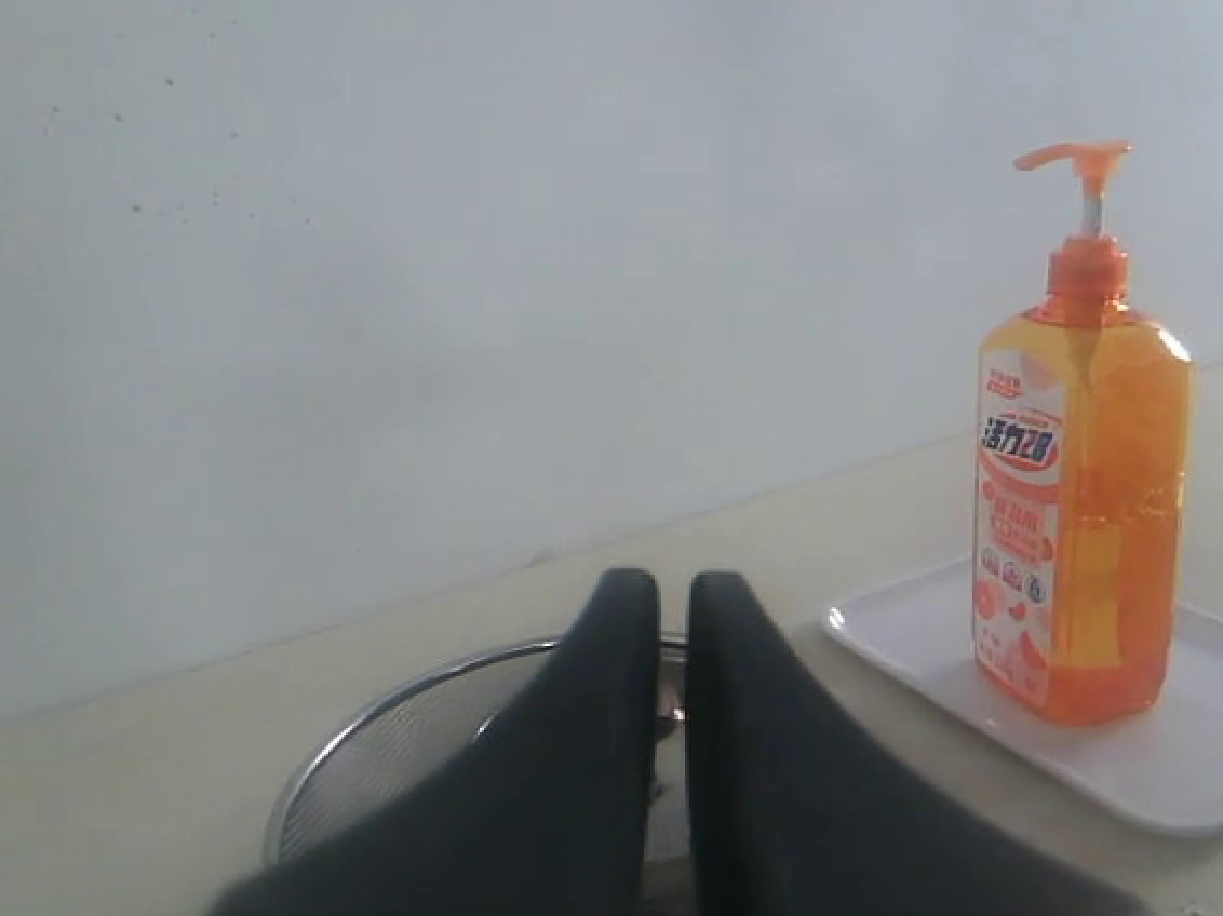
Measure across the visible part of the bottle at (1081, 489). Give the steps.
Actual size ≈ 27.8 cm
Edge pixels: (1071, 727), (1098, 142)
Size in pixels = √((1098 − 1071)² + (727 − 142)²) = 586 px
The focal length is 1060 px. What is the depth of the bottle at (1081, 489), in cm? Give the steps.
Distance from the camera = focal length × actual size ÷ size in pixels = 1060 × 27.8 ÷ 586 = 50.3 cm
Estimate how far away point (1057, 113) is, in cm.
88.4
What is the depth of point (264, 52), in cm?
57.2
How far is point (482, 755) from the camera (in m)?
0.076
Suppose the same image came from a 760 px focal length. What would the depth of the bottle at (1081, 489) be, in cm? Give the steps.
Distance from the camera = focal length × actual size ÷ size in pixels = 760 × 27.8 ÷ 586 = 36.1 cm
